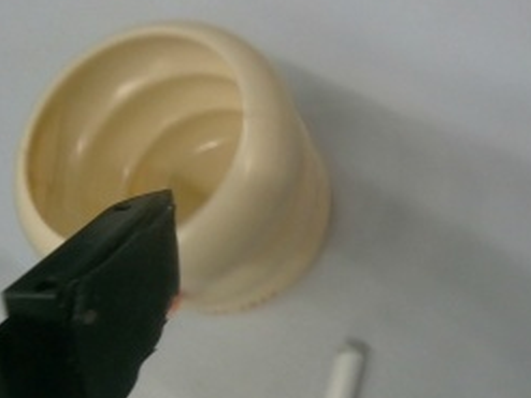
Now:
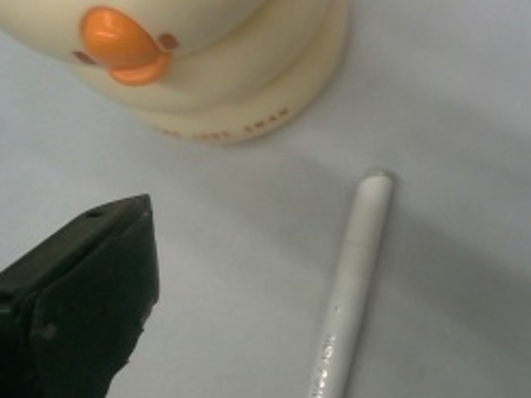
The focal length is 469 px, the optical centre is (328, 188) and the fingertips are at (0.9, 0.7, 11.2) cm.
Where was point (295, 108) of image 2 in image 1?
[284, 287]
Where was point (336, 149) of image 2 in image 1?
[317, 320]
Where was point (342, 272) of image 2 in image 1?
out of view
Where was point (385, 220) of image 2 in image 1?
[356, 392]
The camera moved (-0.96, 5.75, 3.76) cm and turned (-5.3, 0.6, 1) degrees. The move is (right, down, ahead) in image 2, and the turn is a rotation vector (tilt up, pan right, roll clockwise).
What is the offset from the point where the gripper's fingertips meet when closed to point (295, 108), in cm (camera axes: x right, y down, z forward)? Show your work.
In image 1: (284, 287)
Lens distortion: small
Without the rotation = (284, 287) rotated by (5.3, -0.6, -1) degrees = (281, 243)
Parallax in y = 243 - 108 = 135 px
Pixels from centre = 243 - 188 = 55 px
Depth = (focal length × move down - pixels from centre × move ahead) / parallax = (469 × 5.75 - 55 × 3.76) / 135 = (2696.75 - 206.8) / 135 = 2489.95 / 135 = 18.4 cm
Right of the camera = (x - centre x) × depth / focal length = (295 - 328) × 18.4 / 469 = -1.3 cm
Down from the camera = (y - centre y) × depth / focal length = (108 - 188) × 18.4 / 469 = -3.1 cm
From the fingertips = (right, down, depth) - fingertips = (-1.3, -3.1, 18.4) - (0.9, 0.7, 11.2) = (-2.2, -3.8, 7.2) cm
Would closing now pinch that exact spot? no
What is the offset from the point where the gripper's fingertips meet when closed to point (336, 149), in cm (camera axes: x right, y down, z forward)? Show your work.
In image 1: (317, 320)
Lens distortion: small
Without the rotation = (317, 320) rotated by (5.3, -0.6, -1) degrees = (314, 274)
Parallax in y = 274 - 149 = 125 px
Pixels from centre = 274 - 188 = 86 px
Depth = (focal length × move down - pixels from centre × move ahead) / parallax = (469 × 5.75 - 86 × 3.76) / 125 = (2696.75 - 323.36) / 125 = 2373.39 / 125 = 19.0 cm
Right of the camera = (x - centre x) × depth / focal length = (336 - 328) × 19.0 / 469 = 0.3 cm
Down from the camera = (y - centre y) × depth / focal length = (149 - 188) × 19.0 / 469 = -1.6 cm
From the fingertips = (right, down, depth) - fingertips = (0.3, -1.6, 19.0) - (0.9, 0.7, 11.2) = (-0.6, -2.3, 7.8) cm
Would closing now pinch that exact spot? no
